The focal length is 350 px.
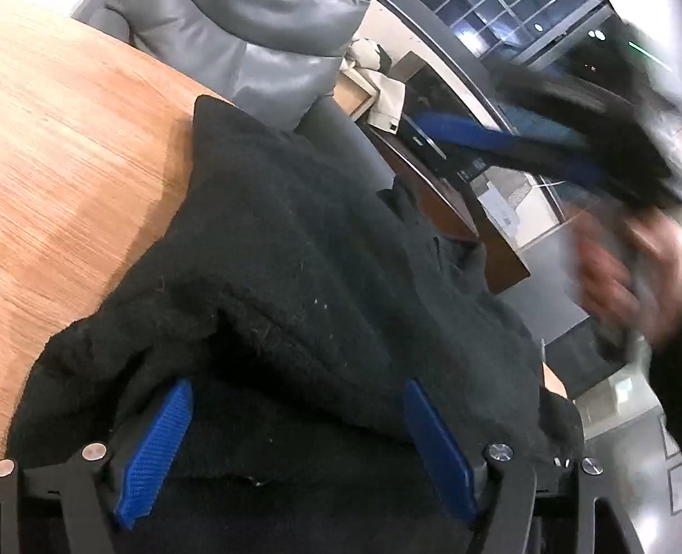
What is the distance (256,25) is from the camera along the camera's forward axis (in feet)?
2.004

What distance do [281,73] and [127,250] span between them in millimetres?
742

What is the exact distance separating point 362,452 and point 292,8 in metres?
0.855

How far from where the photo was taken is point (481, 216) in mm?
1514

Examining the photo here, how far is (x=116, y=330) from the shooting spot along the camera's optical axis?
0.090m

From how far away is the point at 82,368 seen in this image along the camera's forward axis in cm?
8.4

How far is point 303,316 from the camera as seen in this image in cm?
13.3

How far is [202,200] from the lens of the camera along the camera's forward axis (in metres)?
0.146

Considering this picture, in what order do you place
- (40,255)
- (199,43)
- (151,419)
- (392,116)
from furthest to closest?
(392,116)
(199,43)
(40,255)
(151,419)

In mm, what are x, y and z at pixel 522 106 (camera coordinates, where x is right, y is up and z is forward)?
(95, 87, 145)

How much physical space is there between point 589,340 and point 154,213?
179.3 cm

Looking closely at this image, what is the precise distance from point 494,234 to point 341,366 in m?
1.635

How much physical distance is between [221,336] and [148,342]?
0.090 ft

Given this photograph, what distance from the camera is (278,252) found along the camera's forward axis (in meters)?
0.141

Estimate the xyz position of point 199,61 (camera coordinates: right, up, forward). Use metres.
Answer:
(-0.289, 0.471, 0.598)

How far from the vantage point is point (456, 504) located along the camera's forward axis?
0.064 meters

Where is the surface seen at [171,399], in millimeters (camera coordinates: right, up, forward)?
(-48, -35, 86)

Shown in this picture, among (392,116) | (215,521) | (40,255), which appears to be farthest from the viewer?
(392,116)

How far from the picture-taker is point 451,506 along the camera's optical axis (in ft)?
0.217

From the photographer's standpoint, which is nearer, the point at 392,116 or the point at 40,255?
the point at 40,255

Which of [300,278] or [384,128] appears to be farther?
[384,128]

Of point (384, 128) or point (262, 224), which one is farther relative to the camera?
point (384, 128)

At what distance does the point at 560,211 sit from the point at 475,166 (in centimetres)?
100.1
